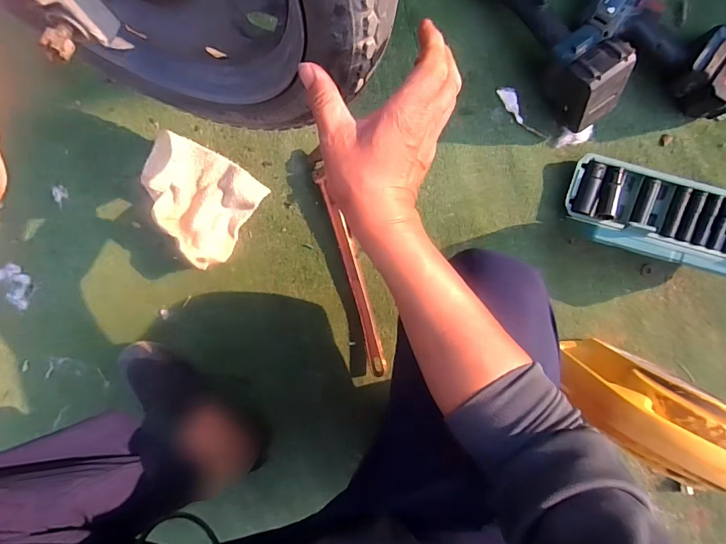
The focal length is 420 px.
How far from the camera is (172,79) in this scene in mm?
483

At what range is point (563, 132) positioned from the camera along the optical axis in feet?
2.14

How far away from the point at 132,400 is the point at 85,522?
319 mm

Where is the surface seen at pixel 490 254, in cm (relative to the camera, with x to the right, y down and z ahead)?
(13.3, -1.8, 43.4)

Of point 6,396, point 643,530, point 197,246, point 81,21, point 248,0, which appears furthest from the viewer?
point 6,396

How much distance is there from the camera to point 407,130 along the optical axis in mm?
325

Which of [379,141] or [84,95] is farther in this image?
[84,95]

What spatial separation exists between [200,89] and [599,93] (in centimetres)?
50.9

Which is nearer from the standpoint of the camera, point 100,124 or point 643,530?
point 643,530

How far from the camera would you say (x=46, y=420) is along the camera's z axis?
0.72m

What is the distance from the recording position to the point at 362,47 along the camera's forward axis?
13.10 inches

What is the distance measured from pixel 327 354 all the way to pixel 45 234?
495mm

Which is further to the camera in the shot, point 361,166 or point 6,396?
point 6,396

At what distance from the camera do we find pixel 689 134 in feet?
2.15

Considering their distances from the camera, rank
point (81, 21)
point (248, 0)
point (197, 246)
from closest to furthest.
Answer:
point (81, 21), point (248, 0), point (197, 246)

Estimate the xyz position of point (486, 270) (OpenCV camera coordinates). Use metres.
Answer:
(0.128, -0.002, 0.435)

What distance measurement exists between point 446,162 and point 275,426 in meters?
0.52

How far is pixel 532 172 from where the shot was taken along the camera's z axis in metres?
0.67

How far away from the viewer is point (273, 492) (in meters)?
0.73

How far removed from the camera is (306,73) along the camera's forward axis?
0.33 m

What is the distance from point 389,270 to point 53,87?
655 mm

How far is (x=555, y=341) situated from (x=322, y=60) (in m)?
0.35

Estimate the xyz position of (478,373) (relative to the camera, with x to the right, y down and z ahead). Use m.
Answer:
(0.092, 0.080, 0.330)
